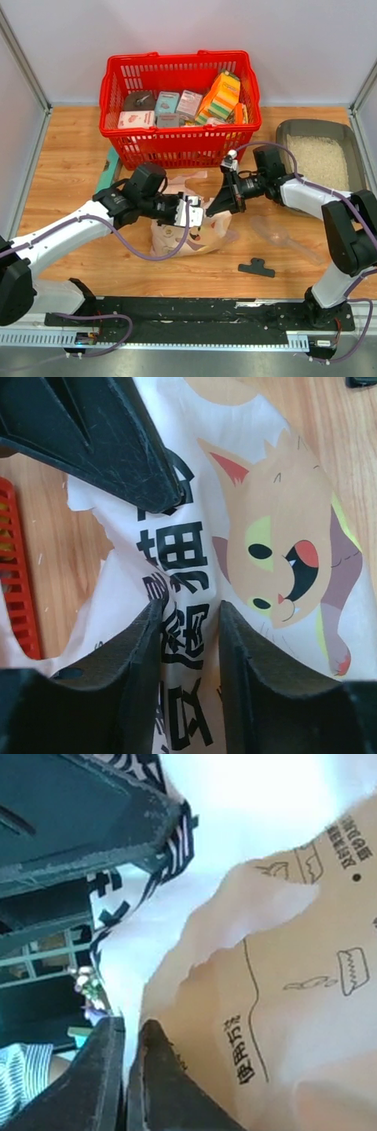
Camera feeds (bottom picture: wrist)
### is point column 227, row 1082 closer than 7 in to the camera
yes

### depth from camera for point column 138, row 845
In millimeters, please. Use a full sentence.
In camera coordinates, point column 138, row 845 has a depth of 146 mm.

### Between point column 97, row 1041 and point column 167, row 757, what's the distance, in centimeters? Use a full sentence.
distance from point column 97, row 1041 to point column 167, row 757 is roughly 6.7 cm

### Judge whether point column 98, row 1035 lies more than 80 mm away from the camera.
yes

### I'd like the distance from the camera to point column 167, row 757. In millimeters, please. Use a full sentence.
Seen from the camera, point column 167, row 757 lies at a depth of 146 mm.

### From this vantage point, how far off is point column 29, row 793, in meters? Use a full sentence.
The distance between the lens and point column 29, row 793 is 0.161 m.

